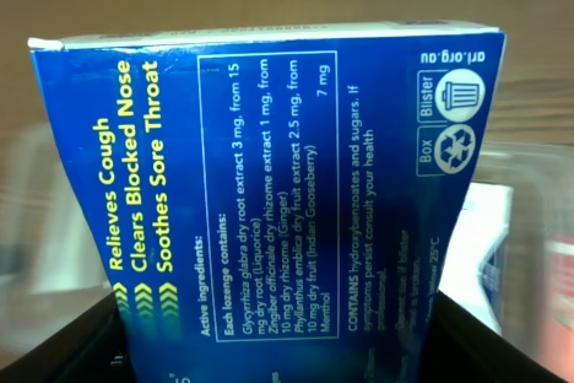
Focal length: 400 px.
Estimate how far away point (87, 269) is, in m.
0.340
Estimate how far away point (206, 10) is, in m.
0.359
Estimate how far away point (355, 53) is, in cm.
5.7
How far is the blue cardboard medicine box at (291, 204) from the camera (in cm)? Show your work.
True size ≈ 6.1 cm
Edges: (82, 209), (462, 200)
Apparent size = √((462 − 82)² + (209 − 200)²) = 380 px
Distance = focal length × true size ÷ apparent size = 400 × 6.1 ÷ 380 = 6.4 cm
